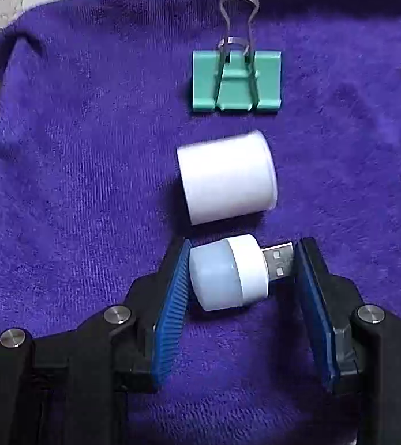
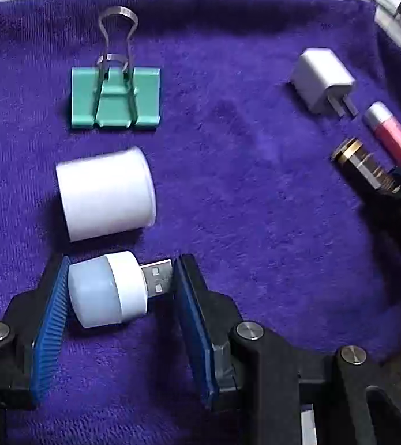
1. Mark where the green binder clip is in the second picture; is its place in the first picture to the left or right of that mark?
right
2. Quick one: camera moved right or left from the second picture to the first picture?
left
